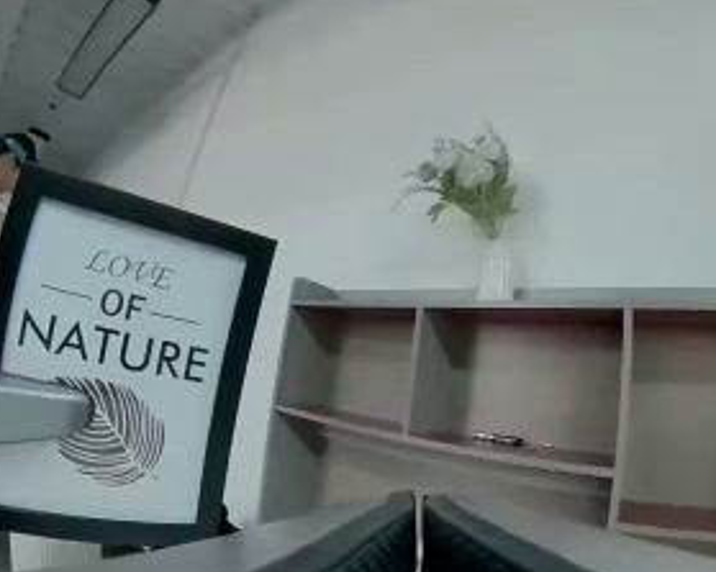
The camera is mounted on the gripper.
Operator: Depth of the surface at (242, 180) from the viewer? Measure in centimeters. A rough figure will do. Return JSON.
Robot: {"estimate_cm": 139}
Operator: What is the Euclidean distance between the surface at (155, 37) and the surface at (542, 209)? Measure in centimeters. A rough figure will do. Return JSON.
Robot: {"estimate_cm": 262}
Operator: How far away does the surface at (155, 37) sit from the point where this was shot? Measure in centimeters. A rough figure will do. Return JSON.
Robot: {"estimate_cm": 213}
Operator: Looking at this photo, what's the depth of the surface at (547, 85)? Measure in centimeters. A rough figure will do. Return JSON.
Robot: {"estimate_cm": 74}
Operator: Tell me the distance between the camera and the surface at (114, 73). Measure in centimeters. A rough figure will do. Return JSON.
Robot: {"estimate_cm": 245}
Operator: Give the depth of the surface at (352, 173) relative to the camera. Measure in centimeters. A rough figure will do. Return JSON.
Robot: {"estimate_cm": 104}
